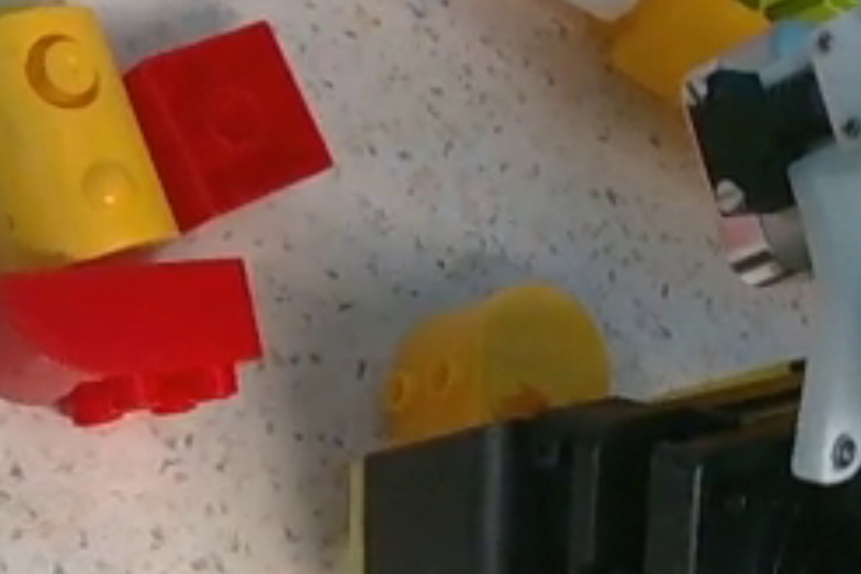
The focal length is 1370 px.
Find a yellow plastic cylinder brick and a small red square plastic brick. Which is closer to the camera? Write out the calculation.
Yellow plastic cylinder brick: at (36, 131), depth ≈ 23.2 cm
Small red square plastic brick: at (232, 124), depth ≈ 26.4 cm
Depths: 23.2 < 26.4
Answer: yellow plastic cylinder brick
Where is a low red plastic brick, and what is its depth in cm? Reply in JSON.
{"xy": [110, 334], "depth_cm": 23.1}
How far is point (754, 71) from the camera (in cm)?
22.4
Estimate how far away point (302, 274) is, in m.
0.296
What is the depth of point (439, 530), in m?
0.241
